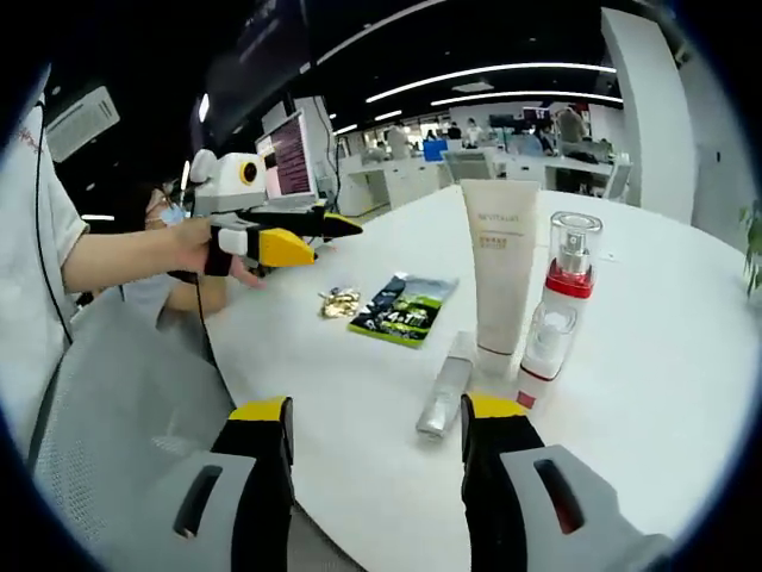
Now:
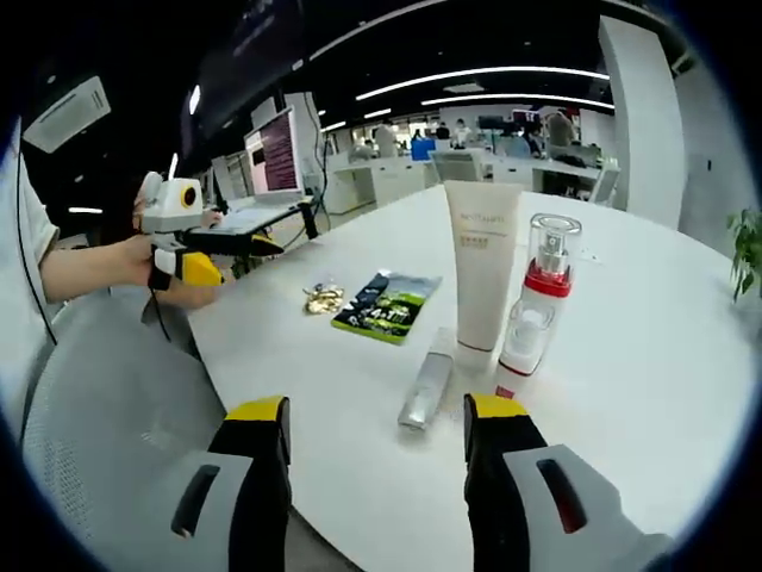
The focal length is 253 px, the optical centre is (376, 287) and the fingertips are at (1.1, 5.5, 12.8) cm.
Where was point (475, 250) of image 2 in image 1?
[494, 251]
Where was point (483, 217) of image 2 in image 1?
[502, 217]
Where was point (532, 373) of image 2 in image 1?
[554, 378]
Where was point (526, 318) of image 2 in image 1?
[549, 322]
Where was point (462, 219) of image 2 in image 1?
[480, 220]
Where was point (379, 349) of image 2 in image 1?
[396, 354]
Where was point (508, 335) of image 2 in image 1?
[531, 339]
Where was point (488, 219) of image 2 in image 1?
[506, 219]
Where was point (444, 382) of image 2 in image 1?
[464, 387]
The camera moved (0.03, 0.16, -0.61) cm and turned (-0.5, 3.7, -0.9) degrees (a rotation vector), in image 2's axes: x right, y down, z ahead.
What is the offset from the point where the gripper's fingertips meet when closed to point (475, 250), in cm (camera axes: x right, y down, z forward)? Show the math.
Same point in image 1: (494, 251)
Lens distortion: small
Corrected for the turn = (494, 251) rotated by (0.5, -3.7, 0.9) degrees = (475, 251)
Shift in y = 251 - 250 = 1 px, too small to triangulate
Depth ~ 18.8 cm
Right of the camera ~ 7.9 cm
Down from the camera ~ -2.9 cm
Offset = (right, down, depth) - fingertips = (7.9, -2.9, 18.8) - (1.1, 5.5, 12.8) = (6.8, -8.4, 6.0) cm
Between the fingers? no
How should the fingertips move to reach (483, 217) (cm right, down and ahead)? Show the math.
Same point in image 1: (502, 217)
Lens distortion: too large to triangulate
Depth ~ 17.2 cm
Right of the camera ~ 8.1 cm
Down from the camera ~ -5.2 cm
Offset = (right, down, depth) - fingertips = (8.1, -5.2, 17.2) - (1.1, 5.5, 12.8) = (7.0, -10.7, 4.4) cm
Between the fingers? no
